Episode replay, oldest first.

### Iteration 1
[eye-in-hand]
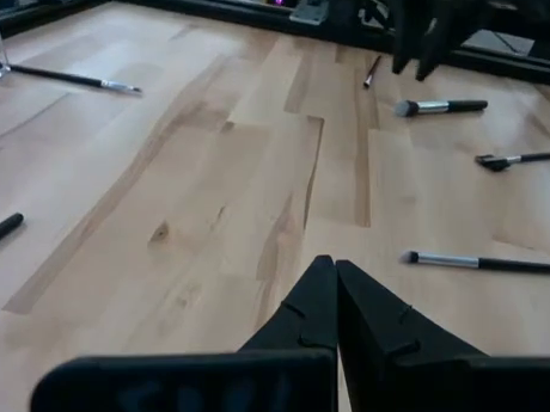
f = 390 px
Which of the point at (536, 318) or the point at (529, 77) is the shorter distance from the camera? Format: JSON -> {"result": "point at (536, 318)"}
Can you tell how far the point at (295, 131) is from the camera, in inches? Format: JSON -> {"result_in": 14.0}
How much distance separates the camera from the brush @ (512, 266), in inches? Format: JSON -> {"result_in": 9.5}

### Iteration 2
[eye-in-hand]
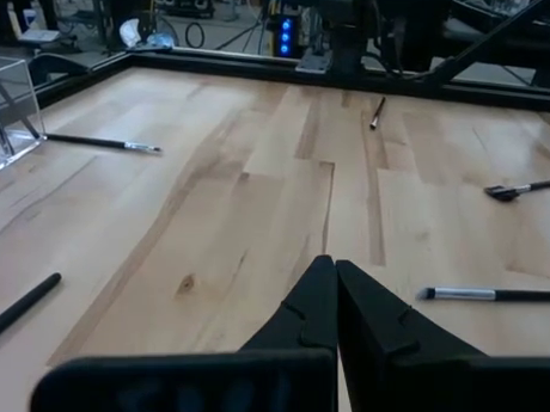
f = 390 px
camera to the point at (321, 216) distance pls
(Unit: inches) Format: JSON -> {"result_in": 12.5}

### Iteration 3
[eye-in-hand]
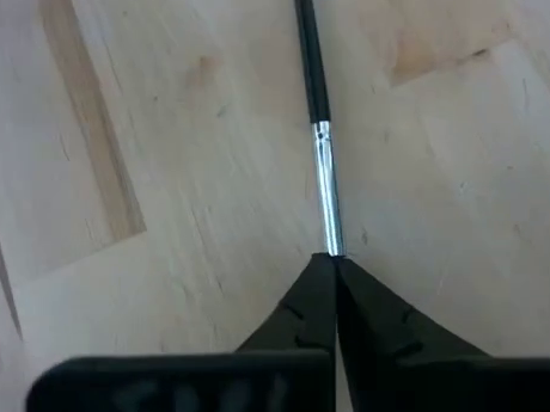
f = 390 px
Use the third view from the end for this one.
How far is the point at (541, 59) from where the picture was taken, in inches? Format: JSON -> {"result_in": 24.2}

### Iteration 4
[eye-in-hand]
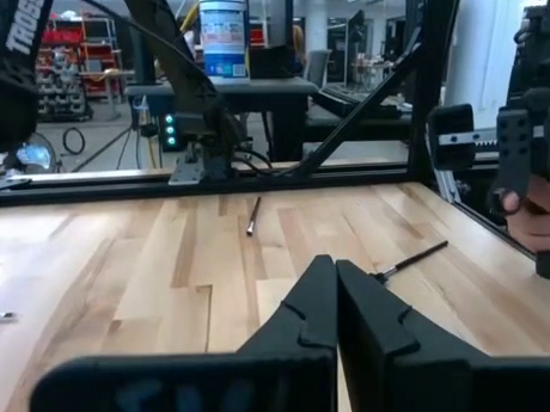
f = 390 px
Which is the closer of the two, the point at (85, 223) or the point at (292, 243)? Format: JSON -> {"result": "point at (292, 243)"}
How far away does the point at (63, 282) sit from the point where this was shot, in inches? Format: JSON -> {"result_in": 16.6}
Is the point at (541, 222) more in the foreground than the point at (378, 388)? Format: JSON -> {"result": false}
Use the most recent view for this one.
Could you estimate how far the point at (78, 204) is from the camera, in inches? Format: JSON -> {"result_in": 25.2}

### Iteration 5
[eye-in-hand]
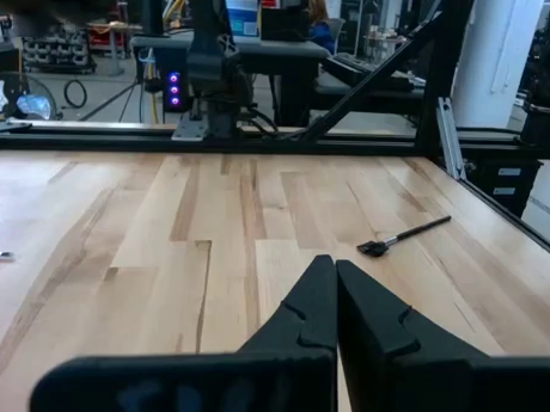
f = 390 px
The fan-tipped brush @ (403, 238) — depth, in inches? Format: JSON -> {"result_in": 16.5}
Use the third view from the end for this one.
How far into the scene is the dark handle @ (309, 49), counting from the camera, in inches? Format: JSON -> {"result_in": 3.9}

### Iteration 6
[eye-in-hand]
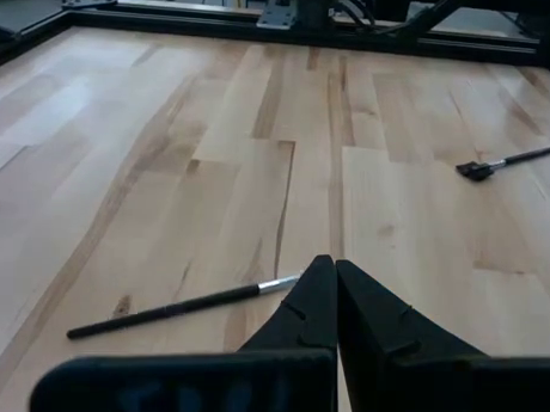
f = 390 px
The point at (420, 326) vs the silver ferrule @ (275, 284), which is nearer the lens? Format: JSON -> {"result": "point at (420, 326)"}
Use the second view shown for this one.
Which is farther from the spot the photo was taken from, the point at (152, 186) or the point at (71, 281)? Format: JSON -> {"result": "point at (152, 186)"}
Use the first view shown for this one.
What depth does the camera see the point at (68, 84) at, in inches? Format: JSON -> {"result_in": 14.8}
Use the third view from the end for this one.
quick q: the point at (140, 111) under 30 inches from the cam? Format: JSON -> {"result": false}
